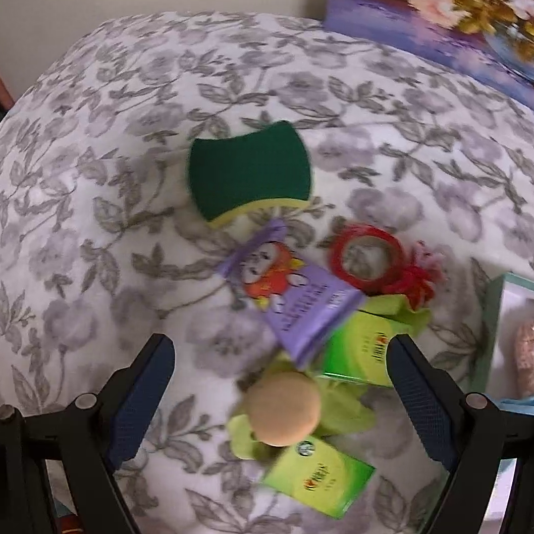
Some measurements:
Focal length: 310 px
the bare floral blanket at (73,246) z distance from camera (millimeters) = 257
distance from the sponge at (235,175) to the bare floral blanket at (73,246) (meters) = 0.177
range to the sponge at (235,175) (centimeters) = 23.9
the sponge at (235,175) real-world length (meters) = 0.099
